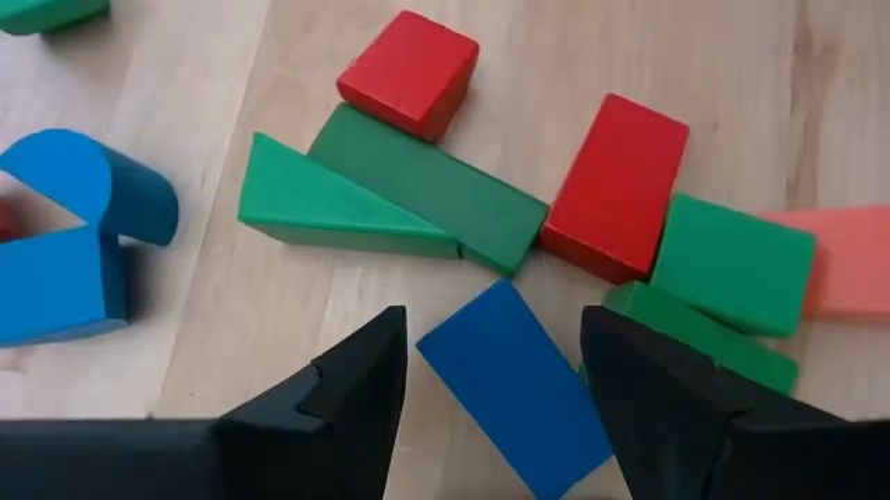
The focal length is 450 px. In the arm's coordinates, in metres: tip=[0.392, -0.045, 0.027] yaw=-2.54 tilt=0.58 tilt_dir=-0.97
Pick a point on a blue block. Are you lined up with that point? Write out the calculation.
Blue block: at (515, 382)
Where the gripper would land: (486, 335)
Error right in the image ≈ 0.007 m
Error up in the image ≈ -0.012 m
Image right, in the arm's axes = (cos(yaw), sin(yaw)) = (cos(-2.54), sin(-2.54)) = (-0.824, -0.566)
Image up, in the arm's axes = (-sin(yaw), cos(yaw)) = (0.566, -0.824)
Move = error right × image right + error up × image up = 0.007 × (-0.824, -0.566) + (-0.012) × (0.566, -0.824) = (-0.013, 0.006) m
New position = tip + move = (0.392, -0.045) + (-0.013, 0.006) = (0.379, -0.039) m
Length of the move = √((-0.013)² + 0.006²) = 0.014 m
Lined up (within 0.02 m)? 0.014 < 0.02, so yes
